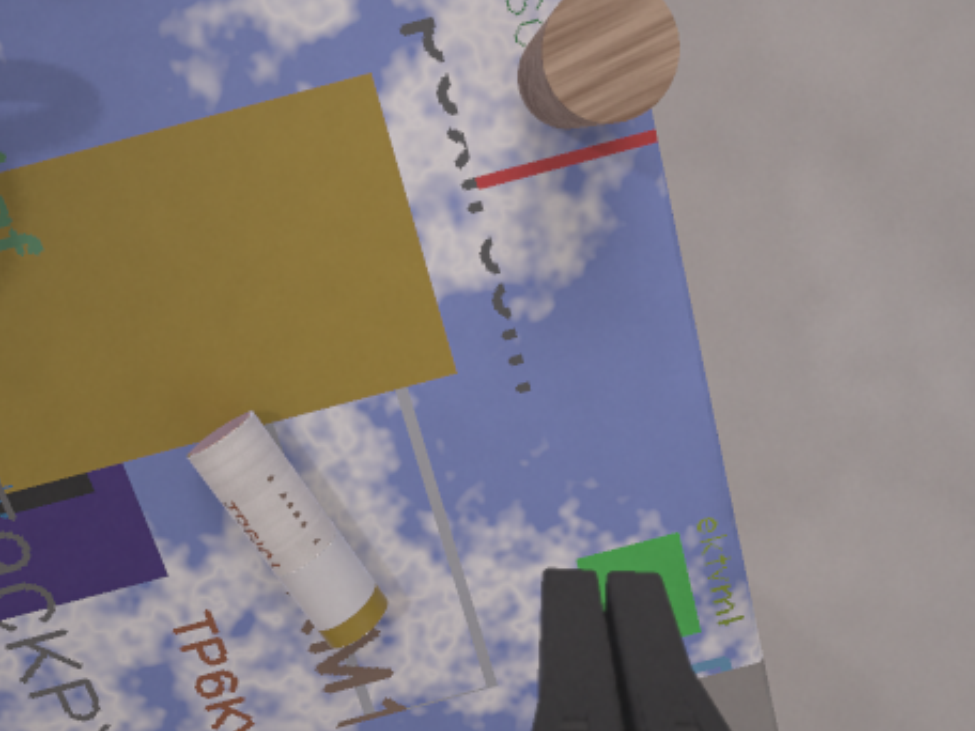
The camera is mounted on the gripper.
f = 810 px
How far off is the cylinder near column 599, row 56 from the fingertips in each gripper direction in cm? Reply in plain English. To land the fingertips on the cylinder near column 599, row 56, translate the gripper 0.4 centimeters to the right, 8.2 centimeters up and 6.9 centimeters forward.
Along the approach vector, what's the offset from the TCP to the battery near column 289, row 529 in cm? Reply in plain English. The along-axis distance from the fingertips to the battery near column 289, row 529 works out to 11.0 centimeters.
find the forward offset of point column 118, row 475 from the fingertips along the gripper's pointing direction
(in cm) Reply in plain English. The approach-axis offset between the TCP and point column 118, row 475 is 12.5 centimeters.
